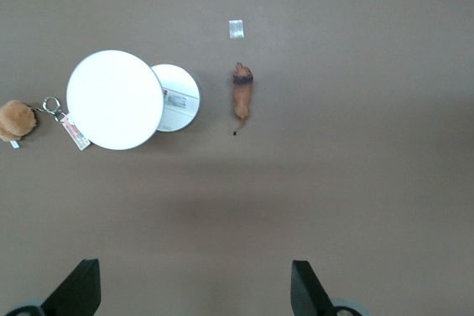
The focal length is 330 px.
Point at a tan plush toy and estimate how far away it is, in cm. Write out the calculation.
Position in the image: (14, 121)
Opposite edges: (2, 106), (22, 135)
Size in the image = √((22 - 2)² + (135 - 106)²) = 35 px
True size ≈ 6.0 cm
Depth = focal length × true size / size in the image = 330 × 6.0 / 35 = 56.6 cm
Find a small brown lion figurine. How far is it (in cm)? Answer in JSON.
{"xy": [243, 79], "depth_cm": 52.8}
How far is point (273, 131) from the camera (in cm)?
60.6
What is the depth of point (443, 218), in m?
0.626
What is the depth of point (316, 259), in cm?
64.8
